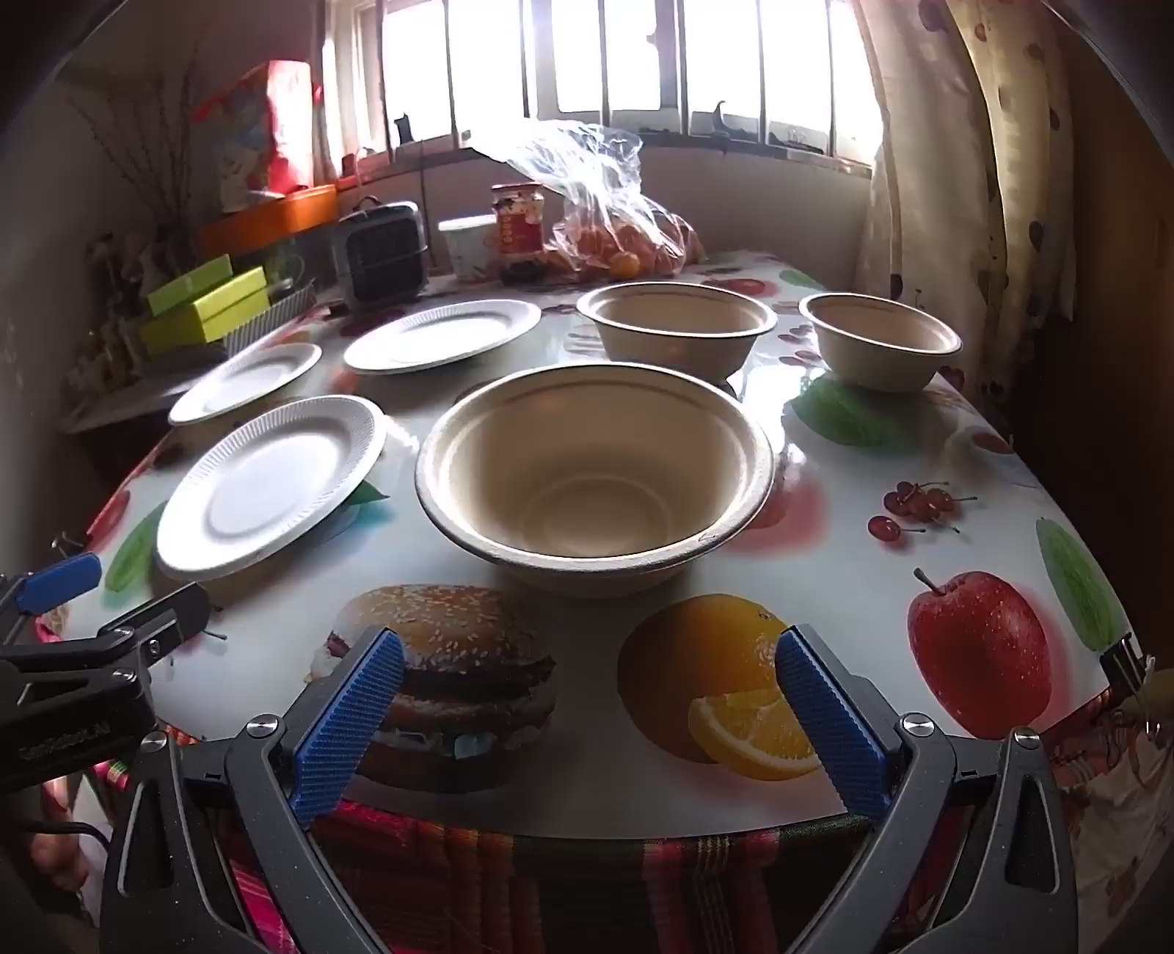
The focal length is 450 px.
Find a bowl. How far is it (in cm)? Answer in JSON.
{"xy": [593, 478], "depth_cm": 21.2}
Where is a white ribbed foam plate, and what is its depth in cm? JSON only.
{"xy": [454, 332], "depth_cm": 38.3}
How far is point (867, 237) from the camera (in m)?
0.590
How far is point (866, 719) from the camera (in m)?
0.065
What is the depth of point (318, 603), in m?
0.163
